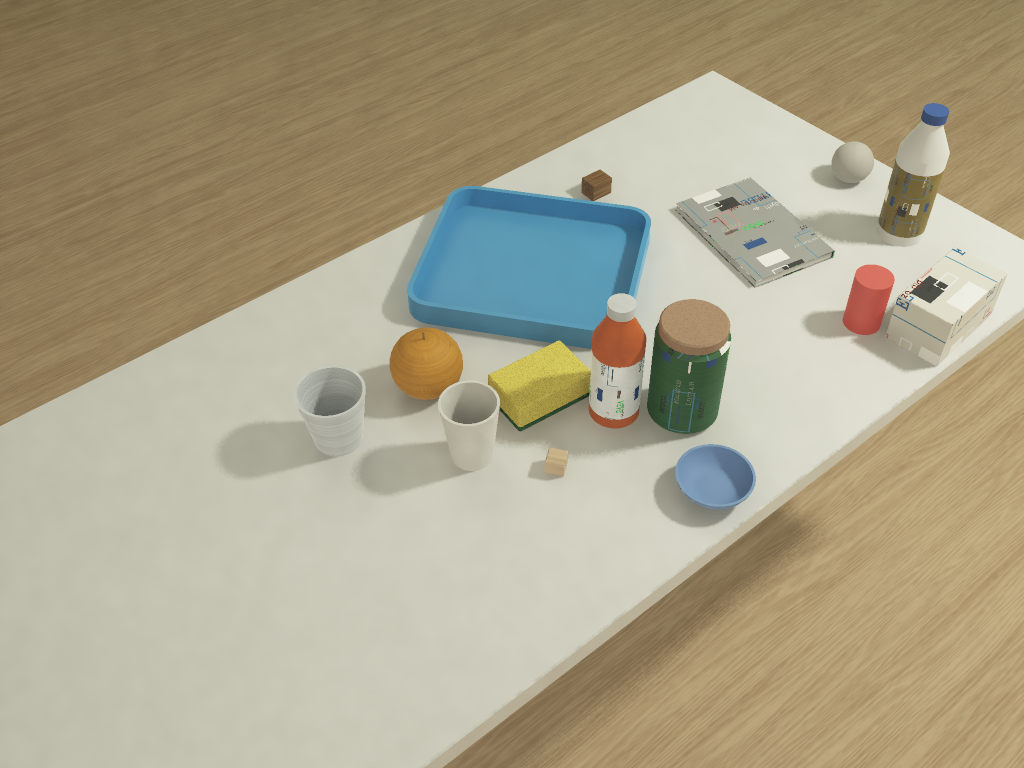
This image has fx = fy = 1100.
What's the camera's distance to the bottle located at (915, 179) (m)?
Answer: 1.37 metres
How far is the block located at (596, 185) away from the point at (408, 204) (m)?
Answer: 1.08 metres
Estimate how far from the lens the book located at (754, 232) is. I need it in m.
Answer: 1.45 metres
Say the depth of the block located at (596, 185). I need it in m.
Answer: 1.51 metres
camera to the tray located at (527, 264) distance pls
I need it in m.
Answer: 1.43 metres
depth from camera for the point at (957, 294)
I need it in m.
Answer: 1.28 metres
